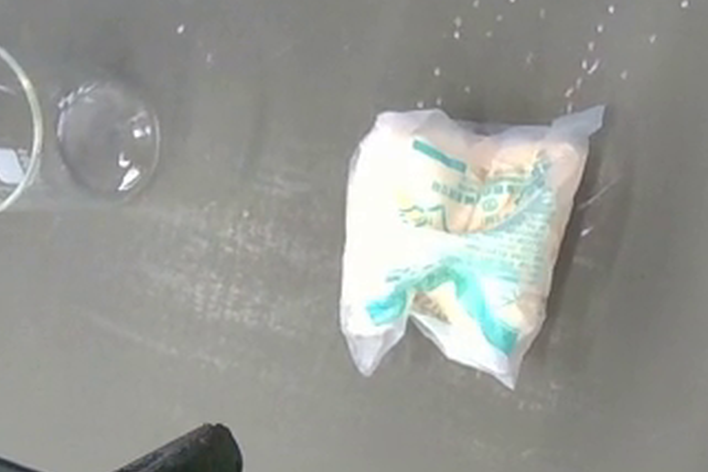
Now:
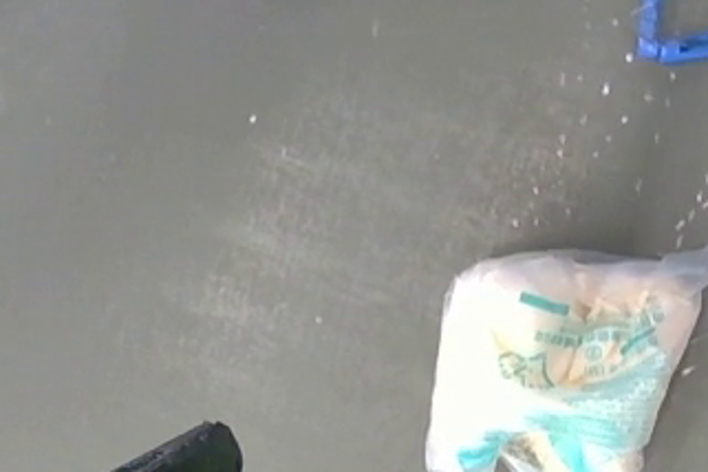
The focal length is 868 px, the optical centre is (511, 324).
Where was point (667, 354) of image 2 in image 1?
[553, 192]
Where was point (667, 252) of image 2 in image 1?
[557, 117]
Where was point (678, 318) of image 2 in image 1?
[564, 163]
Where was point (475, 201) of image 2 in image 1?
[383, 88]
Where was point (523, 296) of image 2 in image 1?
[417, 144]
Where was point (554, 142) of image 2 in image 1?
[451, 25]
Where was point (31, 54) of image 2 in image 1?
out of view
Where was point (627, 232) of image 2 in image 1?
[522, 104]
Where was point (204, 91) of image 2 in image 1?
[135, 8]
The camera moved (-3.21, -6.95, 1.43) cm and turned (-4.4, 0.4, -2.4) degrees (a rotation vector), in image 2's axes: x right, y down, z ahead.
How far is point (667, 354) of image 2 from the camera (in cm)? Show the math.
Match in image 1: (553, 192)
Lens distortion: small
Without the rotation = (553, 192) rotated by (4.4, -0.4, 2.4) degrees = (554, 125)
Shift in y = 125 - 354 = -229 px
Pixels from centre = 125 - 324 = -199 px
Depth = (focal length · move down - pixels from centre · move ahead) / shift = (868 · (-6.95) - (-199) · 1.43) / (-229) = (-6032.6 - (-284.57)) / (-229) = -5748.03 / (-229) = 25.1 cm
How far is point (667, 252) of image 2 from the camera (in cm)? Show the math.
Match in image 1: (557, 117)
Lens distortion: small
Without the rotation = (557, 117) rotated by (4.4, -0.4, 2.4) degrees = (562, 47)
Shift in y = 47 - 252 = -205 px
Pixels from centre = 47 - 324 = -277 px
Depth = (focal length · move down - pixels from centre · move ahead) / shift = (868 · (-6.95) - (-277) · 1.43) / (-205) = (-6032.6 - (-396.11)) / (-205) = -5636.49 / (-205) = 27.5 cm
